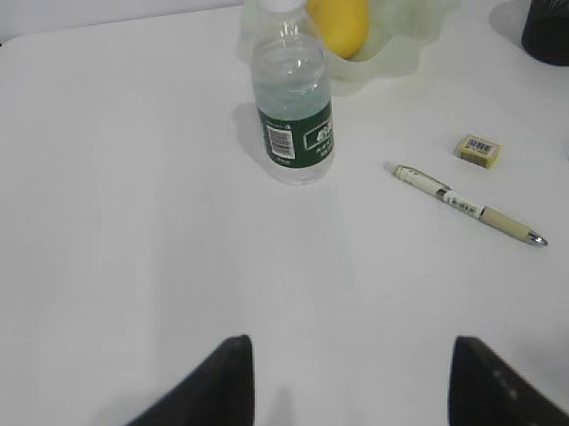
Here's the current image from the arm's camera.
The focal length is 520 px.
**Question:** Pushing the yellow eraser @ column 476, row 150 from its right side in the image, would it travel toward the middle or the edge of the photo?
**Answer:** The middle

**Question:** To guide a person at the camera from the yellow eraser to the bottle @ column 290, row 76, do I say go right or left?
**Answer:** Left

